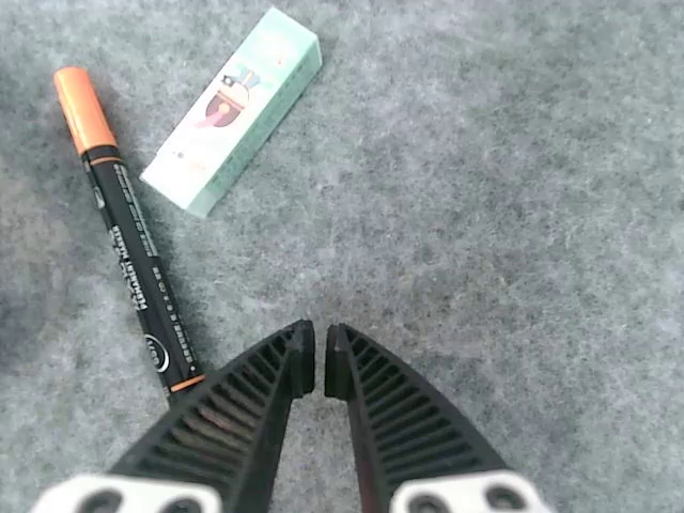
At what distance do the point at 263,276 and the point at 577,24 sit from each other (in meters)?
0.130

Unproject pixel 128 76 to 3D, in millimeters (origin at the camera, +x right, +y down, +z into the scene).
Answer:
(-71, -57, 154)

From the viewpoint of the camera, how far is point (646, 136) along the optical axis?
0.152 meters

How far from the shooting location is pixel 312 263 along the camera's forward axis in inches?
5.71

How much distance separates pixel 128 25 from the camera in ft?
0.514

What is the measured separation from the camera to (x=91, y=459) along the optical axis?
0.136m

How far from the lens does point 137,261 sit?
0.137 metres

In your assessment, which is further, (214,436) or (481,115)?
(481,115)

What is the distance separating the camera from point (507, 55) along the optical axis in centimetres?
15.6

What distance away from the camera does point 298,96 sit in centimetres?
15.1

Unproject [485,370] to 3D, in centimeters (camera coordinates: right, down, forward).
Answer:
(3.9, 3.3, 14.0)

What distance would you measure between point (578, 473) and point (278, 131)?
13.4cm

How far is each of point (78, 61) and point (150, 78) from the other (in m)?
0.024

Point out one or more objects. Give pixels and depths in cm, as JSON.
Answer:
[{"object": "box", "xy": [230, 111], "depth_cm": 13.5}, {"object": "marker", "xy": [134, 257], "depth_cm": 13.7}]

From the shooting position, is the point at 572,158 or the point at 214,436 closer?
the point at 214,436

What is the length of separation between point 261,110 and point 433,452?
0.099 metres

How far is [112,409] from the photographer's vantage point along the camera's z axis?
5.45 inches
